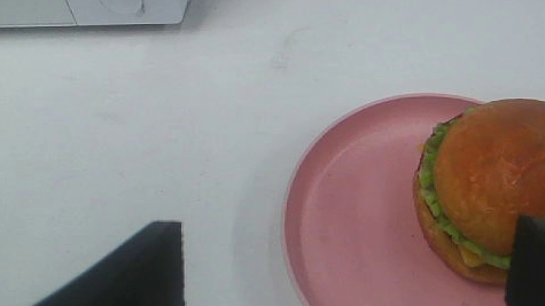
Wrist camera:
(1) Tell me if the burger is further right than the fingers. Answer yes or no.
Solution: Yes
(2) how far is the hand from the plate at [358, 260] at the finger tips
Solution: Approximately 26.4 centimetres
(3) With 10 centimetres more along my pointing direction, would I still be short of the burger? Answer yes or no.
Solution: Yes
